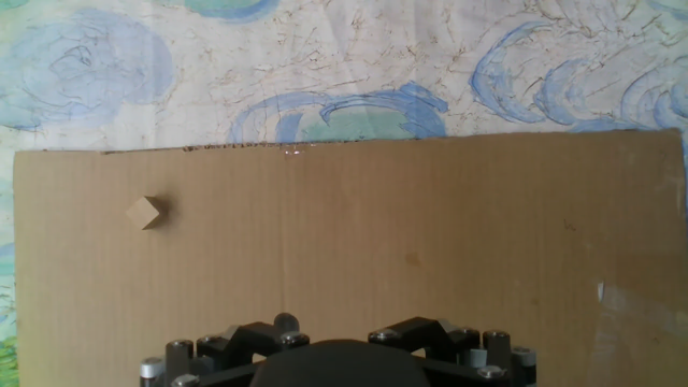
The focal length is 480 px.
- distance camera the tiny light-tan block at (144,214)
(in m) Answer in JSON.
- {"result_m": 0.40}
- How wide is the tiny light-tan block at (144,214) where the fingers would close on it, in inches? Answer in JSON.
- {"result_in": 1}
